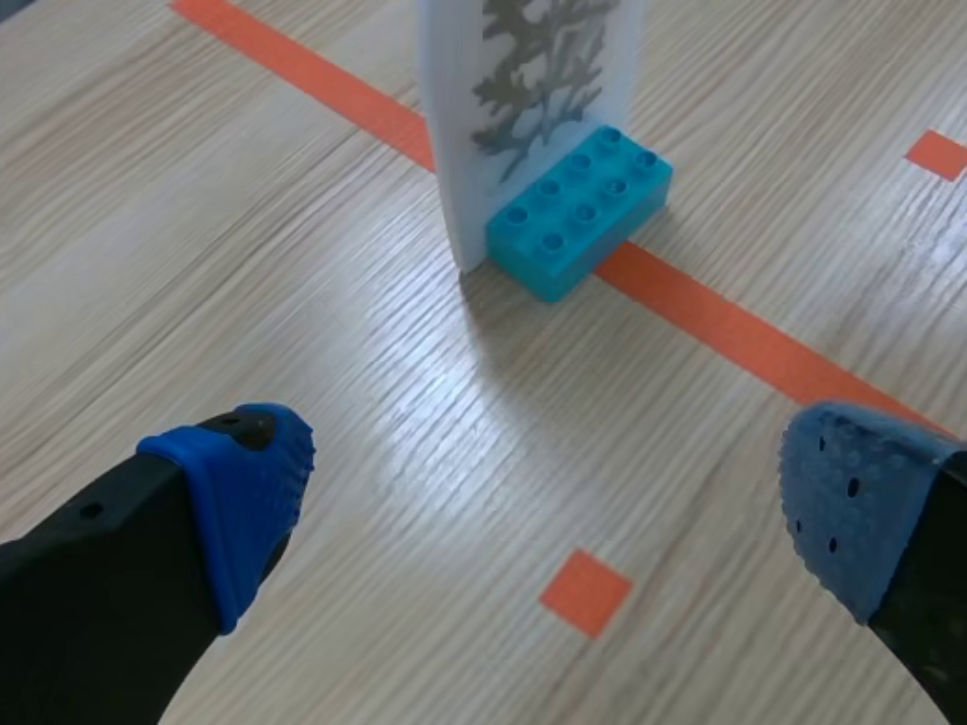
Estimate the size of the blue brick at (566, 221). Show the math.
Real size: about 6.3 cm
Edge pixels: (511, 273), (645, 149)
Apparent size = sqrt((645 - 511)^2 + (273 - 149)^2) = 183 px
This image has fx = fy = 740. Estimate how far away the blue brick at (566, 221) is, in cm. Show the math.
Depth = focal length * real size / apparent size = 740 * 6.3 / 183 = 25.5 cm
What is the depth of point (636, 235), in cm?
26.5
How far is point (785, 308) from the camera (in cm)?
24.7
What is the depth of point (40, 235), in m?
0.29
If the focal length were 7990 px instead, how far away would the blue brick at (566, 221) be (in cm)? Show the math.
Depth = focal length * real size / apparent size = 7990 * 6.3 / 183 = 275.1 cm
